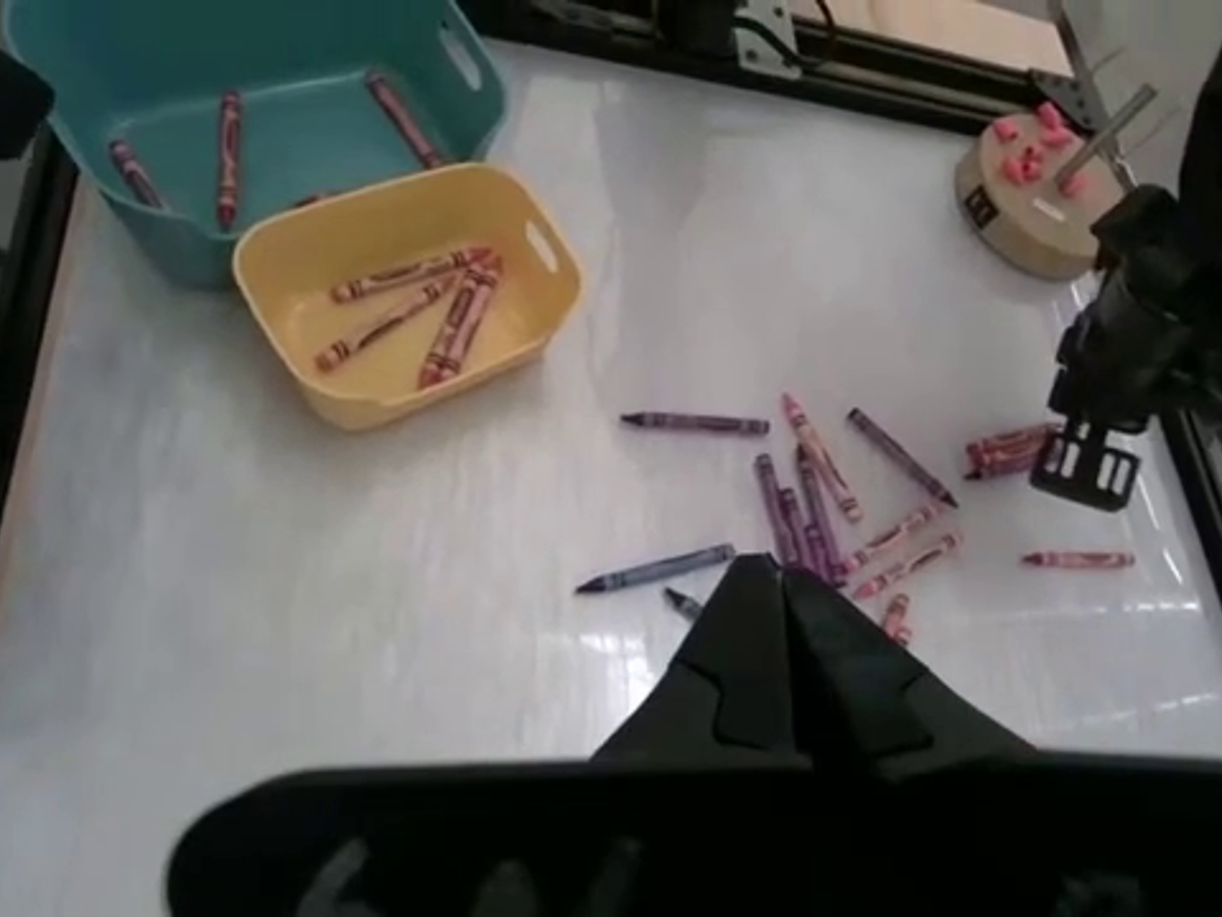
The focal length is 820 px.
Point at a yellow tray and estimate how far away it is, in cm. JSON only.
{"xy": [449, 207], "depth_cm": 45.8}
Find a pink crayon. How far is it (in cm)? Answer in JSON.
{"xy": [907, 564], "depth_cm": 51.6}
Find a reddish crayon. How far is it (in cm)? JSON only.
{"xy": [138, 174], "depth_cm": 43.0}
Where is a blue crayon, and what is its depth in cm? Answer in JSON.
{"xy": [642, 574], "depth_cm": 45.4}
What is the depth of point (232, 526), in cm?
39.4
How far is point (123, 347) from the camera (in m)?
0.411
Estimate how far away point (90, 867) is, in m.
0.320
